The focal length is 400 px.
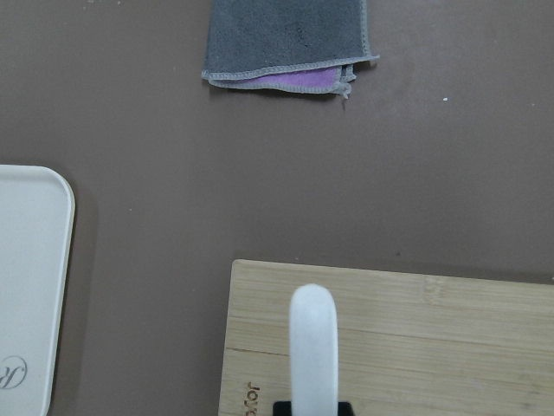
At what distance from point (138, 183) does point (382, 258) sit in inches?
8.10

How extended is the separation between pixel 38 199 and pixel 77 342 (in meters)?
0.126

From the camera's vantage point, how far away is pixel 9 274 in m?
0.340

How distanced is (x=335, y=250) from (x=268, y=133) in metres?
0.108

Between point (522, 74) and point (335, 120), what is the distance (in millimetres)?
142

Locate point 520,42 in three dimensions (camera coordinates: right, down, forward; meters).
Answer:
(0.184, -0.124, 0.302)

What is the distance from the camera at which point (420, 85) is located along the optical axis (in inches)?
12.19

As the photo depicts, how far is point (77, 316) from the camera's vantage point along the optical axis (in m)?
0.328

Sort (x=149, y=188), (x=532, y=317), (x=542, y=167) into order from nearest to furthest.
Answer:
1. (x=532, y=317)
2. (x=542, y=167)
3. (x=149, y=188)

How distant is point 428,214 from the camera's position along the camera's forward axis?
298 mm

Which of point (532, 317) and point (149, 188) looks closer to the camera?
point (532, 317)

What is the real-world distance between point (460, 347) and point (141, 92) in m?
0.316

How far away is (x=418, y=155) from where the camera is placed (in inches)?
11.96

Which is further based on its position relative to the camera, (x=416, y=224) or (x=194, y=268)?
(x=194, y=268)

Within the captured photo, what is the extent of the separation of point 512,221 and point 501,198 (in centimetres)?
1.8

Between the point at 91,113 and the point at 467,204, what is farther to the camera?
the point at 91,113

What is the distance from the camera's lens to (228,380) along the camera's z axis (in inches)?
11.32

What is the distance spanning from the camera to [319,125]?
31.8cm

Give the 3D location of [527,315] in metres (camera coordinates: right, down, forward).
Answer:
(0.165, 0.072, 0.265)

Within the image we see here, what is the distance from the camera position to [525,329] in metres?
0.264

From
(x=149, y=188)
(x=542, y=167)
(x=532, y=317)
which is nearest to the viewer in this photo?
(x=532, y=317)

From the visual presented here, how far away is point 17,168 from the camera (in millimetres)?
346

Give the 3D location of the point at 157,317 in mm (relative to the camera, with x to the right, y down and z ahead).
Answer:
(-96, 88, 319)
